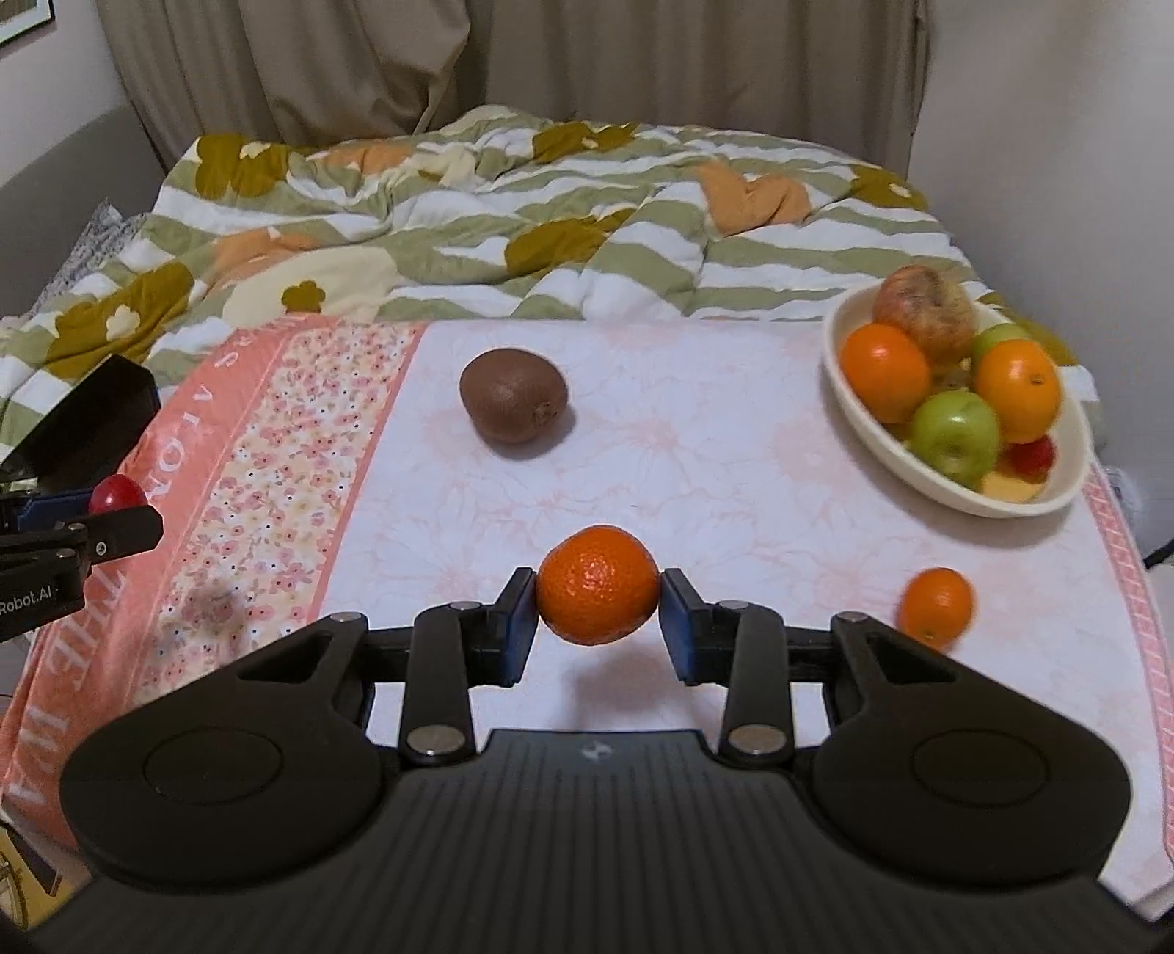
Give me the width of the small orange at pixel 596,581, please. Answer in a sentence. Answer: The small orange at pixel 596,581 is approximately 1.2 inches in width.
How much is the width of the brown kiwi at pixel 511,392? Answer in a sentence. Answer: In reality, the brown kiwi at pixel 511,392 is 2.0 inches wide.
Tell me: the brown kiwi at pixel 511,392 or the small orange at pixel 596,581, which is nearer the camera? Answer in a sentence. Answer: Looking at the brown kiwi at pixel 511,392 and the small orange at pixel 596,581, the camera sits closer to the small orange.
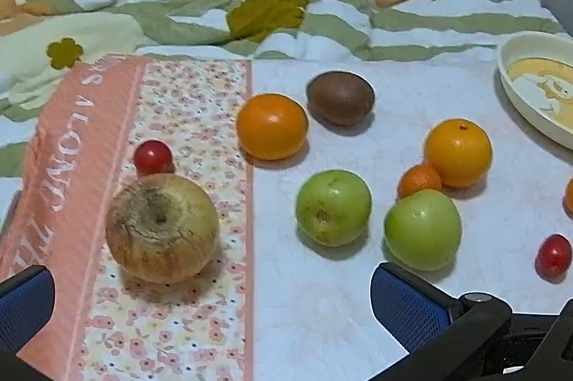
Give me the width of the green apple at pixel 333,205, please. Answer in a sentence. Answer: The green apple at pixel 333,205 is approximately 2.0 inches in width.
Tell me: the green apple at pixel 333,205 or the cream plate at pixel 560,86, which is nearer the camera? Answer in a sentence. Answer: Looking at the green apple at pixel 333,205 and the cream plate at pixel 560,86, the camera sits closer to the green apple.
